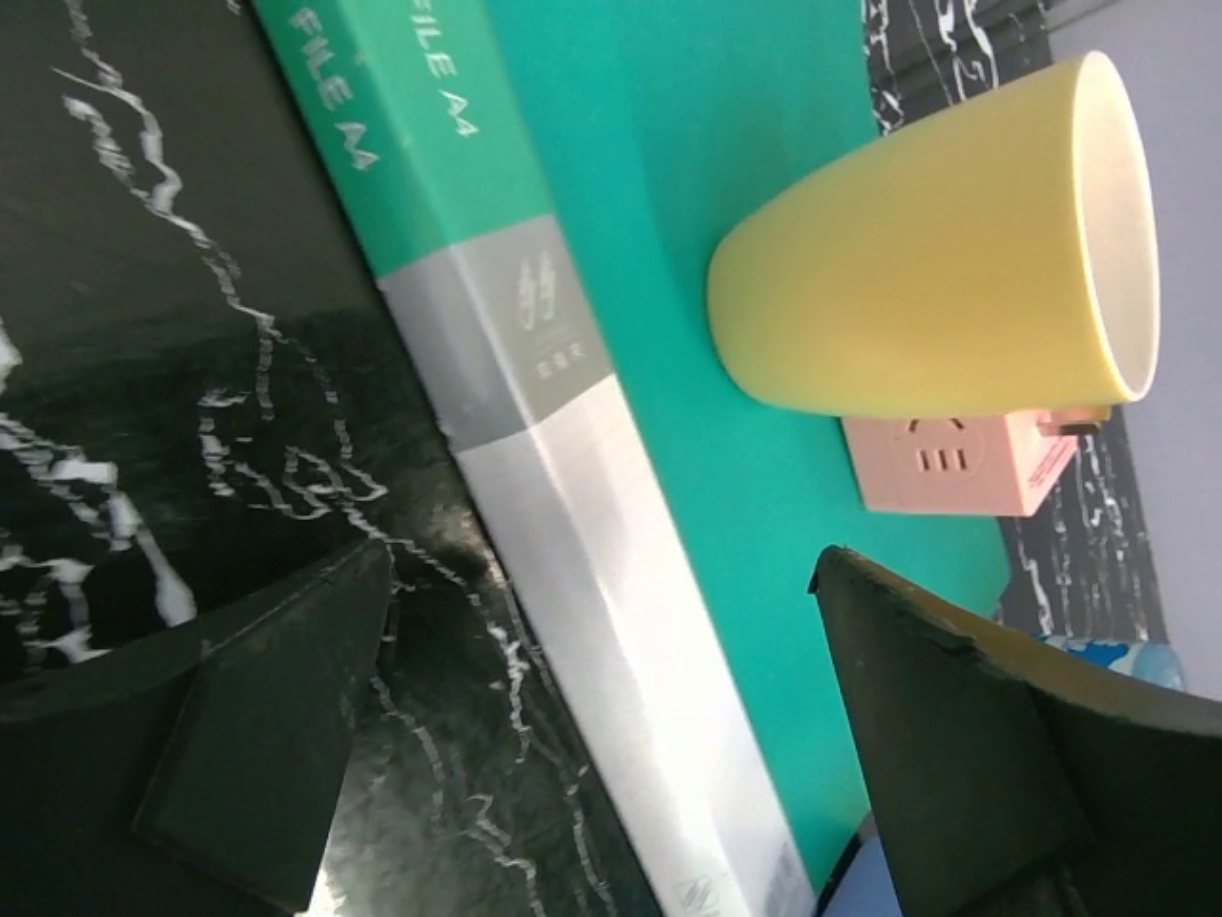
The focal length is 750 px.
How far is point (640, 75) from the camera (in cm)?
22.0
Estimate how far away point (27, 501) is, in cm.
12.2
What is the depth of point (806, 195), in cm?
20.4
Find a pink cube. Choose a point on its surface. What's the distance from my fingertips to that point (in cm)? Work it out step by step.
Where the fingertips would meet: pixel (604, 562), depth ~ 14.9 cm
Pink cube: pixel (965, 467), depth ~ 24.8 cm
Ahead = object depth - fingertip depth = 24.8 - 14.9 = 9.9 cm
Right of the fingertips ~ 12.0 cm
Down from the fingertips ~ -1.9 cm
Straight-line distance = sqrt(ahead**2 + right**2 + down**2) = sqrt(9.9**2 + 12.0**2 + (-1.9)**2) = 15.7 cm
